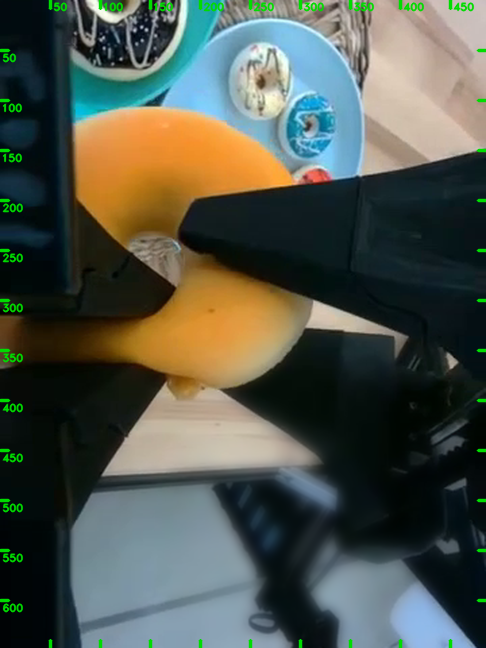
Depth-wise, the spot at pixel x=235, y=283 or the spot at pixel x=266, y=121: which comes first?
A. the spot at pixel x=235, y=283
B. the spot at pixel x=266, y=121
A
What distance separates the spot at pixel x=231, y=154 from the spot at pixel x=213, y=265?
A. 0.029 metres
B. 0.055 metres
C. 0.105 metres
A
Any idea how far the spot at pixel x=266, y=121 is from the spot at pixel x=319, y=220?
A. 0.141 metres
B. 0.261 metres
B
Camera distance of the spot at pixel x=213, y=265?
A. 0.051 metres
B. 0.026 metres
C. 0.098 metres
C
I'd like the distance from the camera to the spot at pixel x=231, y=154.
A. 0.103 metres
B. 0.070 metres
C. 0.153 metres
A
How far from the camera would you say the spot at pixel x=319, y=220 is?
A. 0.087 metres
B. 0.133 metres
A
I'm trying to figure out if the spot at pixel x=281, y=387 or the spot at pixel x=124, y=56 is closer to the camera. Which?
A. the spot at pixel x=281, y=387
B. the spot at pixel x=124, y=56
A
